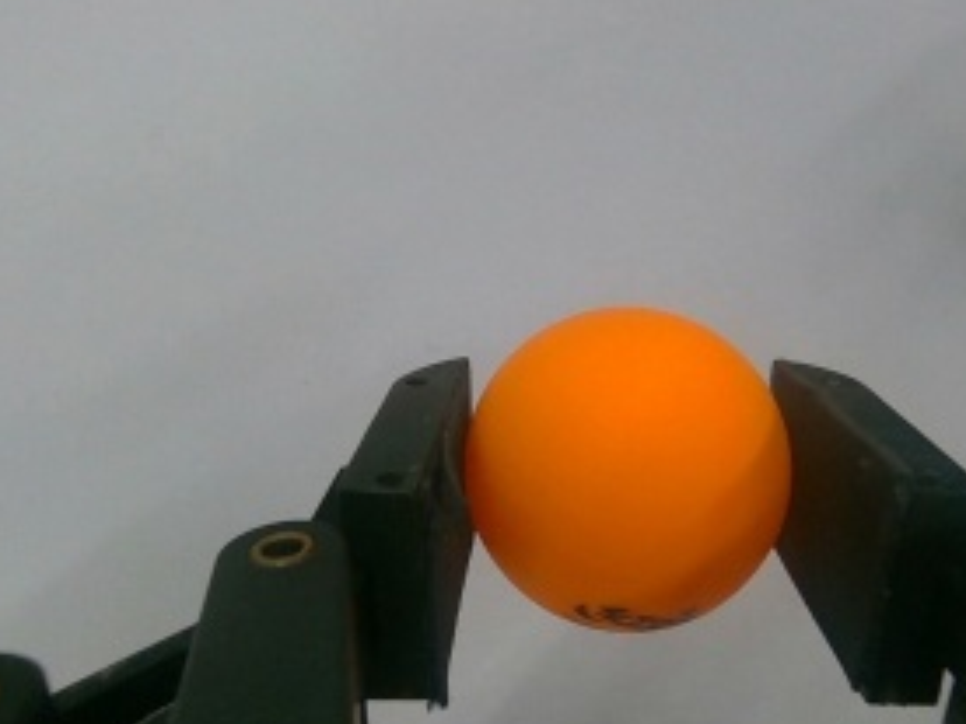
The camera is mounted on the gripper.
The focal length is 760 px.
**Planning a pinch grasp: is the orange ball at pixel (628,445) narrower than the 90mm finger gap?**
Yes

